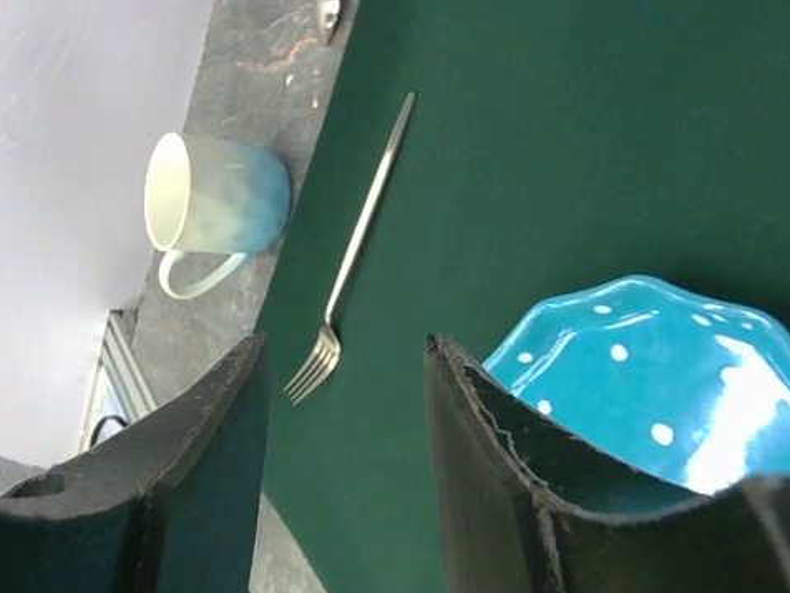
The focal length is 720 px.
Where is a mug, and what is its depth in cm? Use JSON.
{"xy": [218, 198], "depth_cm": 52.2}
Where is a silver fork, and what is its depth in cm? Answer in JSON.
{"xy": [319, 364], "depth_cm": 50.6}
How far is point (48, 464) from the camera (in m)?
0.989
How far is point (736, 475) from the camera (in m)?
0.266
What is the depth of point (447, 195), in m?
0.411
